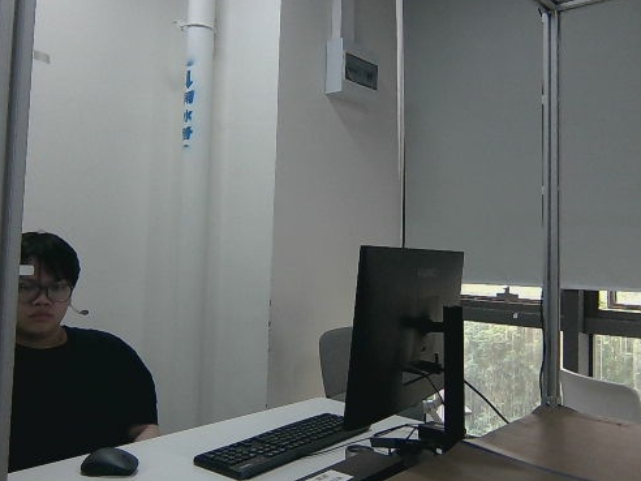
Operator: Between the surface at 446,395 and the surface at 85,80, which is further from where the shot was taken?
(1) the surface at 85,80
(2) the surface at 446,395
Robot: (1) the surface at 85,80
Operator: How far into the scene is the surface at 293,94, counting from the camera?
(1) 2.64 m
(2) 5.64 m
(3) 1.23 m
(4) 0.58 m
Robot: (1) 2.64 m
Operator: How far is the surface at 586,390 from me, looking through this camera?
(1) 8.80 m
(2) 2.01 m
(3) 0.96 m
(4) 4.20 m
Robot: (2) 2.01 m
Operator: Could you estimate how far the surface at 60,402 is from the camera?
(1) 1.50 m
(2) 3.56 m
(3) 2.31 m
Robot: (1) 1.50 m
Operator: Find the depth of the surface at 309,58.
(1) 4.07 m
(2) 2.73 m
Robot: (2) 2.73 m
Operator: From the camera, how far is the surface at 210,76?
(1) 1.24 m
(2) 6.00 m
(3) 2.73 m
Robot: (3) 2.73 m
